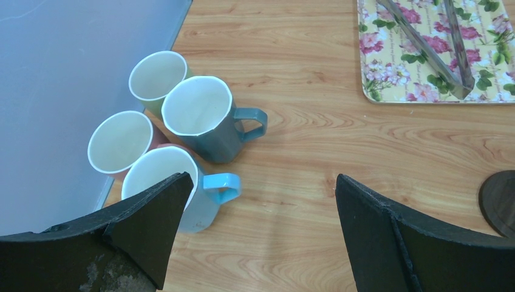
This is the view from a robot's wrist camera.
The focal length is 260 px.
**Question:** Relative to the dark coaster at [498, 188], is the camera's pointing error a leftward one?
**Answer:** Yes

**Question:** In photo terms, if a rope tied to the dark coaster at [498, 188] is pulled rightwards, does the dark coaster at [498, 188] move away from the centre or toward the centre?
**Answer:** Away from the centre

